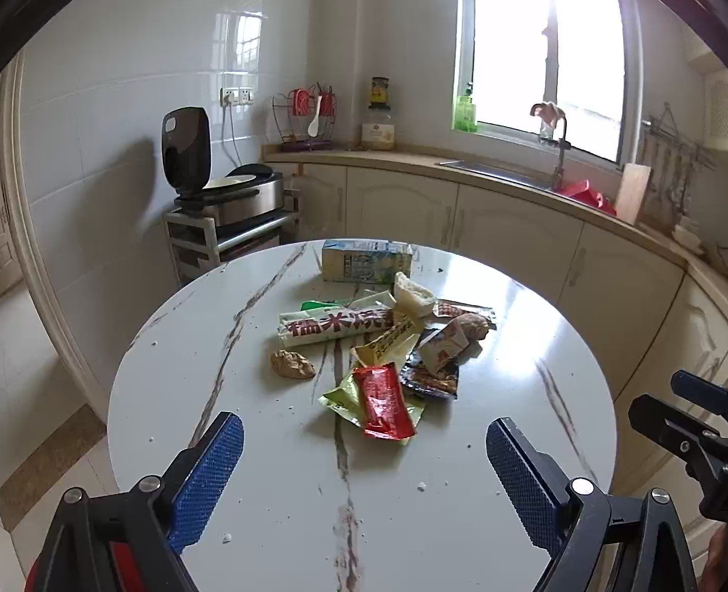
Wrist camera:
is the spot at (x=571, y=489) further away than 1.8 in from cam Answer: Yes
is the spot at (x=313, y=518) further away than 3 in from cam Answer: Yes
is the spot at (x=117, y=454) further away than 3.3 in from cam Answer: Yes
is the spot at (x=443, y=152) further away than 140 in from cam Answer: No
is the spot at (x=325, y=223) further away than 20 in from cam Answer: Yes
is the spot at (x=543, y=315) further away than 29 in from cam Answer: No
